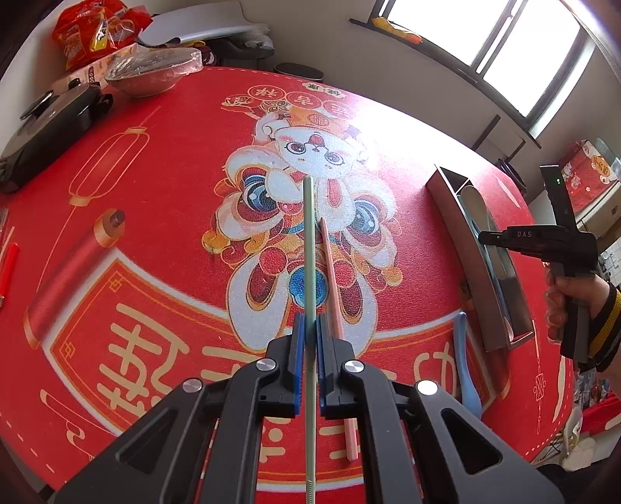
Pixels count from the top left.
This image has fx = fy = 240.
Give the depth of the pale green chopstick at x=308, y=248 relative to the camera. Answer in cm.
14.3 centimetres
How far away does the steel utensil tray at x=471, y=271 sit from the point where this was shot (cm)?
25.3 centimetres
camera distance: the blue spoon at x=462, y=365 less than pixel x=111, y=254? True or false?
false
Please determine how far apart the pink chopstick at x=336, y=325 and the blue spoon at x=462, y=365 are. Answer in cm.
14.8 centimetres
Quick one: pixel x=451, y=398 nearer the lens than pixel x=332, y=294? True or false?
true
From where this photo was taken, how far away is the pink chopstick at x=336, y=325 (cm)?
19.1 centimetres
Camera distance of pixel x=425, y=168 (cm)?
37.1 centimetres
